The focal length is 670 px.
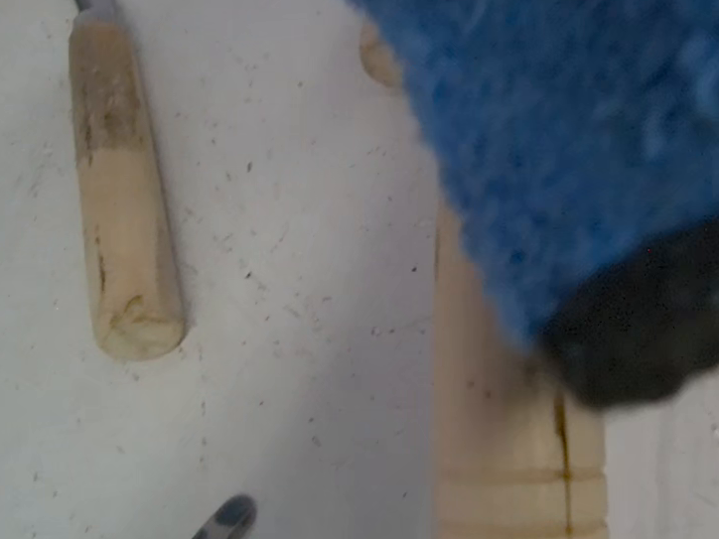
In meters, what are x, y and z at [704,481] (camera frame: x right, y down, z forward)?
(0.088, 0.051, 0.154)

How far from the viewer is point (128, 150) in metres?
0.248

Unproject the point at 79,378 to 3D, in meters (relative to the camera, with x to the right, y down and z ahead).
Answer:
(-0.084, 0.033, 0.240)

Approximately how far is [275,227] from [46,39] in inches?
5.81

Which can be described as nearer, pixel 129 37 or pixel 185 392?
pixel 185 392

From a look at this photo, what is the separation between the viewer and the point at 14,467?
0.234 meters

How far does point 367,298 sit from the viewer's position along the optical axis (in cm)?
21.3

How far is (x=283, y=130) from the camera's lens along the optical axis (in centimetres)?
25.5

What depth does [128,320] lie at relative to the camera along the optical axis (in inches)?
8.35

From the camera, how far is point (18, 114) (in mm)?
306

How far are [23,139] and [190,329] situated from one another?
0.116m

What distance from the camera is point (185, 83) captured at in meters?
0.282

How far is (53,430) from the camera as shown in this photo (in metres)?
0.235

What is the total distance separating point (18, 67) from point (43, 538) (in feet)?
0.603

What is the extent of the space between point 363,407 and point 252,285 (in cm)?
5.7

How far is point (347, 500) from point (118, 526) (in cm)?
6.8

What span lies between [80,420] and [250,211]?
0.079 meters

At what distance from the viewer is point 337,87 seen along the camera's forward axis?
0.255 m

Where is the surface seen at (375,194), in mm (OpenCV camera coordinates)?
(8, -23, 229)
